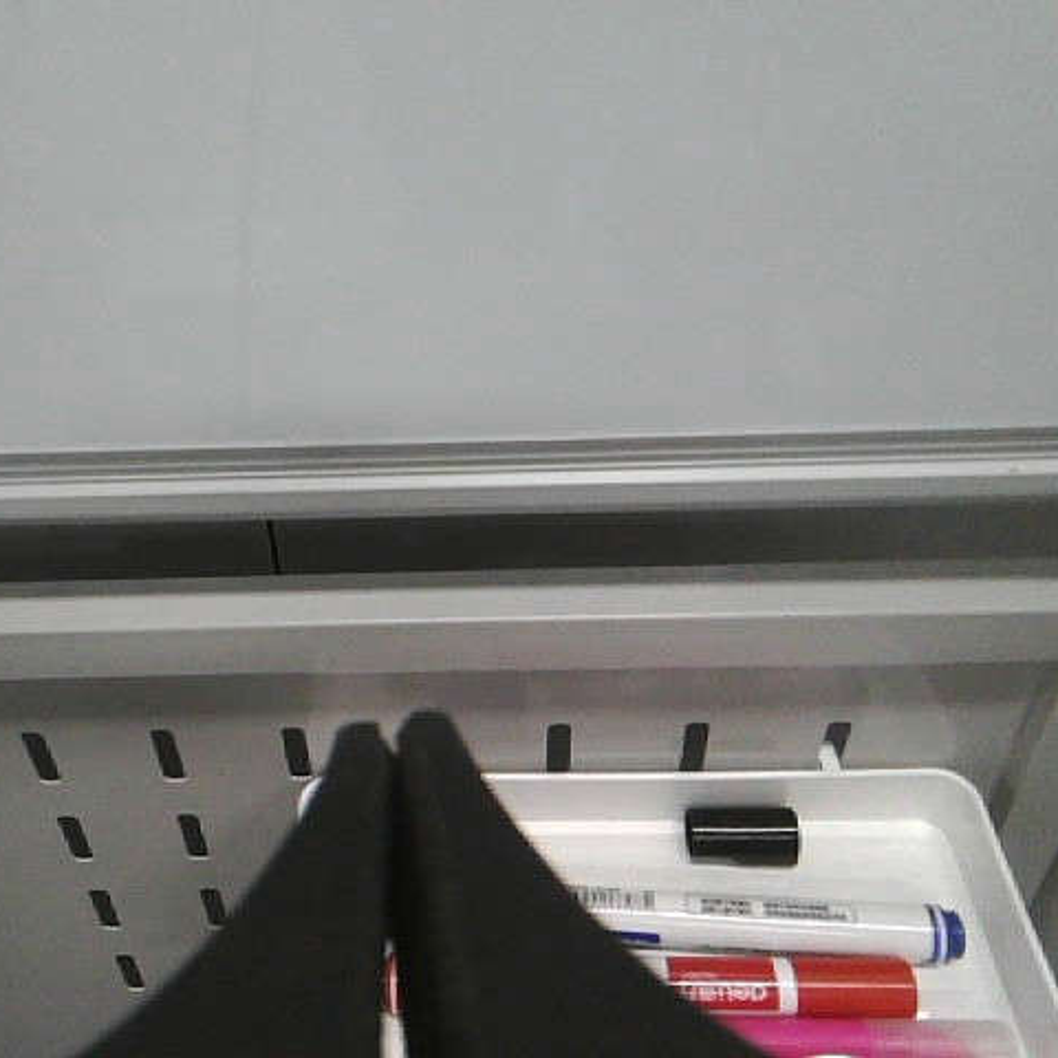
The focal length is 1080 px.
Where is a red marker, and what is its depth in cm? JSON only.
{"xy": [787, 984], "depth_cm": 28.7}
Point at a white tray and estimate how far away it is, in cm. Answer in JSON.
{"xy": [986, 884], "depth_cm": 30.9}
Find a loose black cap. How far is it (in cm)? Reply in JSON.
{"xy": [741, 834], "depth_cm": 32.7}
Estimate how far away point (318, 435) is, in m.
0.258
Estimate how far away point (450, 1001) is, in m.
0.066
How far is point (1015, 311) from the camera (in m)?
0.240
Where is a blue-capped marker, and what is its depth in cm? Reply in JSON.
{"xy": [787, 924], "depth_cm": 30.1}
